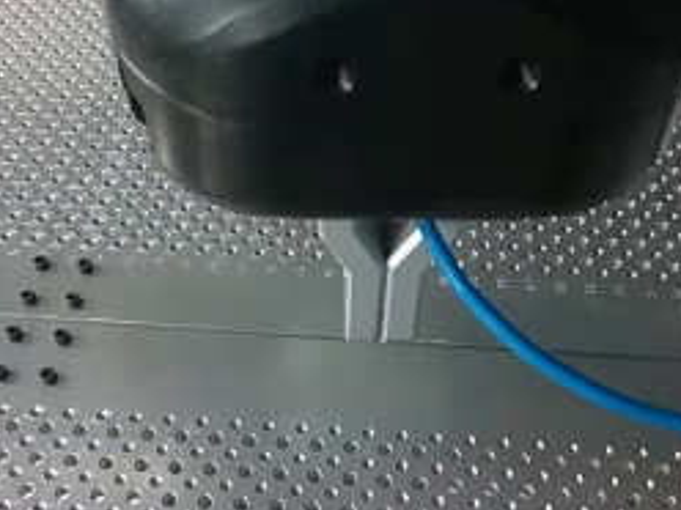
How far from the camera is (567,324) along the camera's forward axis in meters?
0.55

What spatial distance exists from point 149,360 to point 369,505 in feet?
0.54

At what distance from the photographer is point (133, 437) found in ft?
1.59

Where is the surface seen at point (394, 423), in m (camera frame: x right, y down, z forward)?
(0.032, 0.101, 0.498)

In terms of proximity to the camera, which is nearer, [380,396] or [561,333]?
[380,396]

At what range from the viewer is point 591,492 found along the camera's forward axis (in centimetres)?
47.3

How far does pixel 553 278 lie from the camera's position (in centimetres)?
58.1

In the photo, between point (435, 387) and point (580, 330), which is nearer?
point (435, 387)

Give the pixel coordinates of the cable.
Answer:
(580, 385)

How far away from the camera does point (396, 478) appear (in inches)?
18.65

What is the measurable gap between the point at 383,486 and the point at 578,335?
0.562ft

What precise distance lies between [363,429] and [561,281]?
18.3 centimetres

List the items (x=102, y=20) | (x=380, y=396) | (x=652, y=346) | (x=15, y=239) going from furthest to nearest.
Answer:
(x=102, y=20) → (x=15, y=239) → (x=652, y=346) → (x=380, y=396)

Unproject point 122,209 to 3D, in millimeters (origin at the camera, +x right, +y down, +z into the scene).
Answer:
(-160, -33, 608)

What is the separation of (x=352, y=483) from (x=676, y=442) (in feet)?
0.64

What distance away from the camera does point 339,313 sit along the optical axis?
552 millimetres

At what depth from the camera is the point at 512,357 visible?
535mm

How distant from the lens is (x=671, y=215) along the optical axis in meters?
0.63
